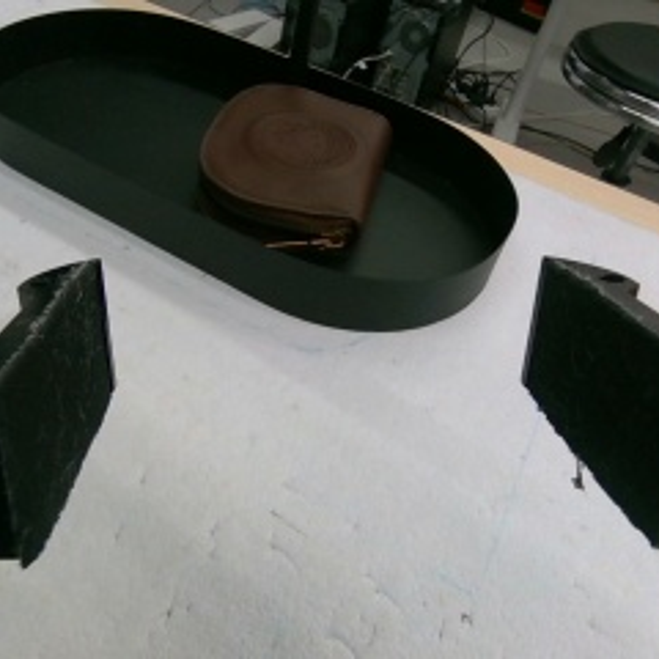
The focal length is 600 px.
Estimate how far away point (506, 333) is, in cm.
25.4
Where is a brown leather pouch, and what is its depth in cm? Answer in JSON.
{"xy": [295, 149], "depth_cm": 28.1}
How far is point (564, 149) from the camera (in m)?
1.74
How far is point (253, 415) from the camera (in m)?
0.21
